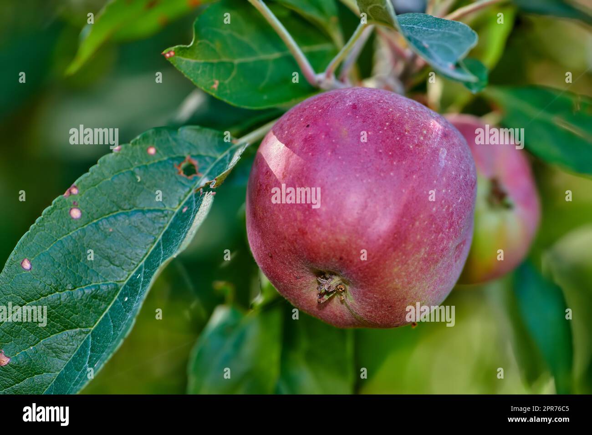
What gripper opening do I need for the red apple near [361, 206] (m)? 0.067 m
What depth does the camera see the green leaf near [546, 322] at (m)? 0.363 m
